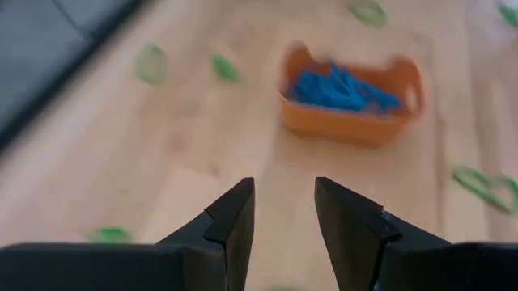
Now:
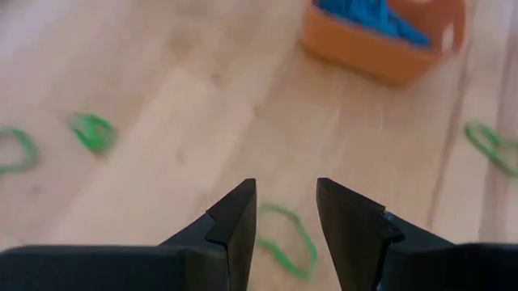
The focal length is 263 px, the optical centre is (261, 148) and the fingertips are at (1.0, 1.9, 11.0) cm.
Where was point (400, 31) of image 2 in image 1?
[371, 97]
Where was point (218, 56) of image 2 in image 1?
[213, 148]
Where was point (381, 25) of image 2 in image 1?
[351, 98]
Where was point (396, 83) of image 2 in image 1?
[377, 144]
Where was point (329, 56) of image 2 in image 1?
[311, 133]
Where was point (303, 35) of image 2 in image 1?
[284, 120]
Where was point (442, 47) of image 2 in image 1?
[408, 106]
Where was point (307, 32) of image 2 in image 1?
[287, 119]
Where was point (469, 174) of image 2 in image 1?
[467, 219]
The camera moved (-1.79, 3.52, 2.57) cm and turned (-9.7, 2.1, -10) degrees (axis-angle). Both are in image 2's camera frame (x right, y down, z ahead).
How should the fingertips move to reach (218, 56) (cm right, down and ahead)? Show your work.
Match in image 1: (213, 148)
Lens distortion: small
Without the rotation = (213, 148) rotated by (9.7, -2.1, 10) degrees = (207, 94)
Parallax in y = 94 - 56 = 38 px
Pixels from centre = 94 - 148 = -54 px
Depth = (focal length × move down - pixels from centre × move ahead) / parallax = (263 × 3.52 - (-54) × 2.57) / 38 = (925.76 - (-138.78)) / 38 = 1064.54 / 38 = 28.0 cm
Right of the camera = (x - centre x) × depth / focal length = (218 - 261) × 28.0 / 263 = -4.6 cm
Down from the camera = (y - centre y) × depth / focal length = (56 - 148) × 28.0 / 263 = -9.8 cm
Offset = (right, down, depth) - fingertips = (-4.6, -9.8, 28.0) - (1.0, 1.9, 11.0) = (-5.6, -11.7, 17.0) cm
Would closing now pinch that exact spot? no
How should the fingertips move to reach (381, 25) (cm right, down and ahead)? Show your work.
Match in image 1: (351, 98)
Lens distortion: small
Without the rotation = (351, 98) rotated by (9.7, -2.1, 10) degrees = (355, 68)
Parallax in y = 68 - 25 = 43 px
Pixels from centre = 68 - 148 = -80 px
Depth = (focal length × move down - pixels from centre × move ahead) / parallax = (263 × 3.52 - (-80) × 2.57) / 43 = (925.76 - (-205.6)) / 43 = 1131.36 / 43 = 26.3 cm
Right of the camera ≈ 12.2 cm
Down from the camera ≈ -12.4 cm
Offset = (right, down, depth) - fingertips = (12.2, -12.4, 26.3) - (1.0, 1.9, 11.0) = (11.2, -14.3, 15.3) cm
Would closing now pinch that exact spot? no
